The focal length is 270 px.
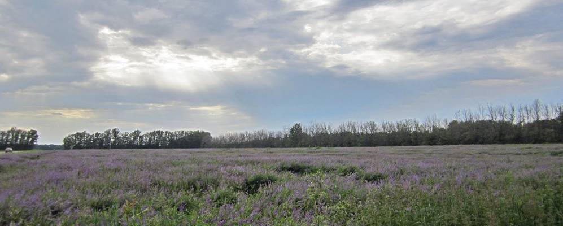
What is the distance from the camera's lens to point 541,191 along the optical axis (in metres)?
4.74

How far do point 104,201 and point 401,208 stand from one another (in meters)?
4.16

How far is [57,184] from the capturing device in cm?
466

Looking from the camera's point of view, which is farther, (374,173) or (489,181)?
(374,173)

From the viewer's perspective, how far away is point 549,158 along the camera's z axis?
12.0 meters

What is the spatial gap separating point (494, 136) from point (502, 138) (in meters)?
1.39

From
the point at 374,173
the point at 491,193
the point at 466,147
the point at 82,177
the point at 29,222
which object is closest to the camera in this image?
the point at 29,222

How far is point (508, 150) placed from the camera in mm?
20203

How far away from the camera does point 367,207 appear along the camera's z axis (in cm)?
373

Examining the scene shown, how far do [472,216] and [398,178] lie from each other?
313 centimetres

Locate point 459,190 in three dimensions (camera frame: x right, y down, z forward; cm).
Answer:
(319, 139, 481)

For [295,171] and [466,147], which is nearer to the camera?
[295,171]

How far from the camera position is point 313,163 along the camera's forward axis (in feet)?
30.4

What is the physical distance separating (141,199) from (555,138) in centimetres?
7098

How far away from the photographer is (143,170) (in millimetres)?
6387

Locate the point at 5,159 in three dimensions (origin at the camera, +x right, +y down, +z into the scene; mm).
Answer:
(-11126, 1877, 10805)

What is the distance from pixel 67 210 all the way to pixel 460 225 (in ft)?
16.1

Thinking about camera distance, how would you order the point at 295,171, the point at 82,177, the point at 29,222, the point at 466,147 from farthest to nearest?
the point at 466,147, the point at 295,171, the point at 82,177, the point at 29,222

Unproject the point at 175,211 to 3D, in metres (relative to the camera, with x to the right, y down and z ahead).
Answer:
(-1.31, 1.22, 3.32)

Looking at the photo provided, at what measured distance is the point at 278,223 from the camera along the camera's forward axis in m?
3.17

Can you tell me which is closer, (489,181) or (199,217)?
(199,217)

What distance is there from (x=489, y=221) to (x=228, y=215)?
3.23 metres

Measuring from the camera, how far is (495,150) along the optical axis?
2094cm
